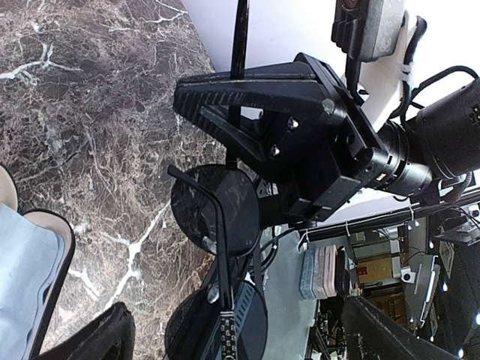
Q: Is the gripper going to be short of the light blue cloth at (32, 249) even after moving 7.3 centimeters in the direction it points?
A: No
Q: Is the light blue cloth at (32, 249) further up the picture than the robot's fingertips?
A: Yes.
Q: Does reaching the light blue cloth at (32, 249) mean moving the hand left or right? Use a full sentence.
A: In this image, the light blue cloth at (32, 249) sits on the gripper's left.
